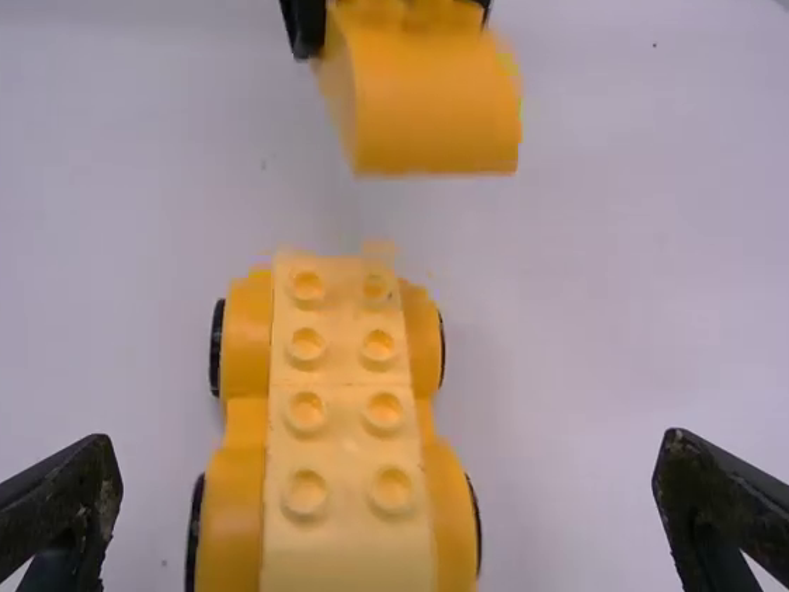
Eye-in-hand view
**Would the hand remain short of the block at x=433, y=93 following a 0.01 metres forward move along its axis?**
yes

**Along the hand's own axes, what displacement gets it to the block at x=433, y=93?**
0.008 metres to the right, 0.057 metres up and 0.029 metres forward

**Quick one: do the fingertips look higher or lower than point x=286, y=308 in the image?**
lower

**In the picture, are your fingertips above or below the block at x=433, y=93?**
below

